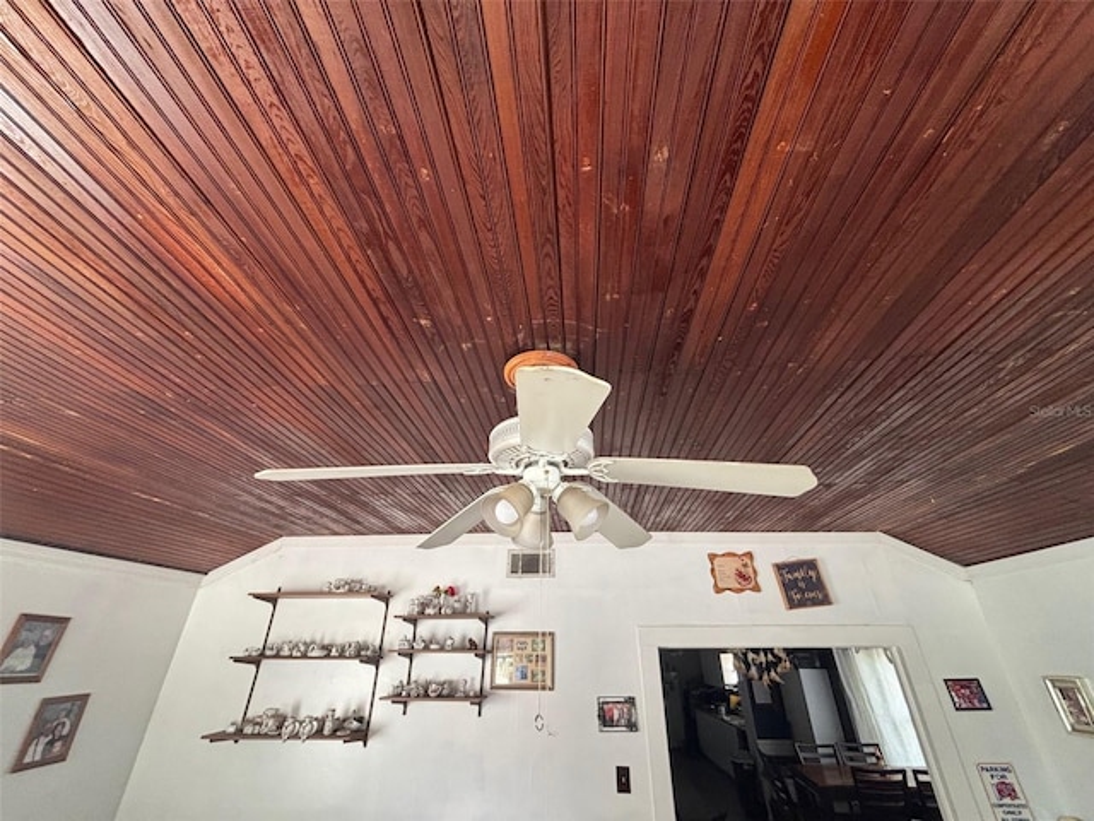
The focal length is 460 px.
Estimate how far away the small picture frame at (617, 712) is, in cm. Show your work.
Edges: (596, 714), (637, 714)
Physical size ≈ 25.8 cm
Apparent size = 637 - 596 = 41 px
Distance = focal length · physical size / apparent size = 460 · 25.8 / 41 = 289.5 cm
